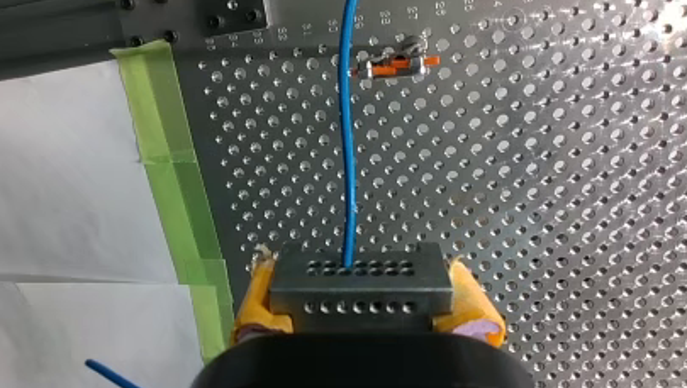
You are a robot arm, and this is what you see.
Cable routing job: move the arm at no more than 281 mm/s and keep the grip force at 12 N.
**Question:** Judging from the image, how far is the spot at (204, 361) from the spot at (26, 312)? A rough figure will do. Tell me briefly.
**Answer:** Around 0.20m.

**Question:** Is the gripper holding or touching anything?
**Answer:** It appears to be holding or touching a blue cable that runs up from between its jaws.

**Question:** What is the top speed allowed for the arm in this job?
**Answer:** The arm may move at no more than 281 mm/s.

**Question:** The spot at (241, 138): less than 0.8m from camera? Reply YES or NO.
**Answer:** YES

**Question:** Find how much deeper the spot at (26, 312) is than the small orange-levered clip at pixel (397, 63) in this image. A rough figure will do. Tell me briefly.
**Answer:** Estimated 0.31m.

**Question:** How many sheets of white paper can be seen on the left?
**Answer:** Two sheets

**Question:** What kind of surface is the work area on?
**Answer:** It is a grey metal board covered with rows of holes.

